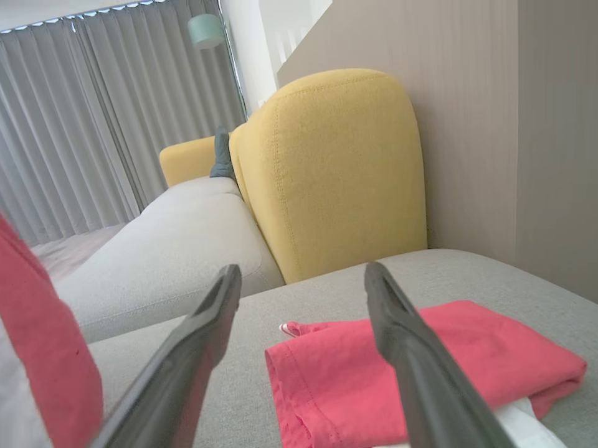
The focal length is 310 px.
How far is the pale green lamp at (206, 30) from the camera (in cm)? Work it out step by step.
Actual size ≈ 33.4 cm
Edge pixels: (190, 36), (223, 26)
Size in the image = √((223 - 190)² + (36 - 26)²) = 34 px
Distance from the camera = focal length × actual size / size in the image = 310 × 33.4 / 34 = 304.5 cm
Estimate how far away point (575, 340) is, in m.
0.265
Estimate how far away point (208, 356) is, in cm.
7.9
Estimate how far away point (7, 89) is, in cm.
290.9
